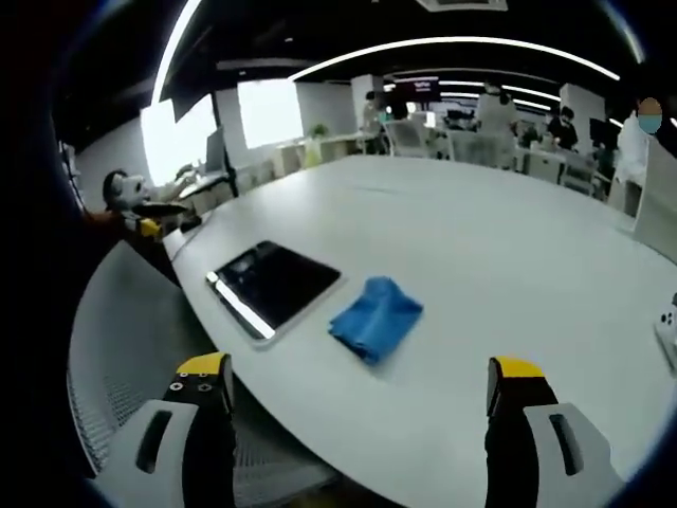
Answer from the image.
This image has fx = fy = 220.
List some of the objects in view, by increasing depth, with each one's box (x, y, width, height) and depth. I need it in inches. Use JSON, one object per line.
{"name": "blue cloth", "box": [329, 277, 94, 88], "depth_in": 8.4}
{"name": "black tablet", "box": [206, 241, 135, 100], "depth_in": 12.7}
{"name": "computer monitor", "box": [204, 127, 21, 47], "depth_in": 34.7}
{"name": "gray mesh chair", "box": [447, 130, 67, 38], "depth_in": 51.5}
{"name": "gray mesh chair", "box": [383, 120, 49, 38], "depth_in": 78.5}
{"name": "computer monitor", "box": [396, 78, 45, 25], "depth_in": 86.1}
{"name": "green plant", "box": [309, 124, 20, 15], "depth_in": 165.4}

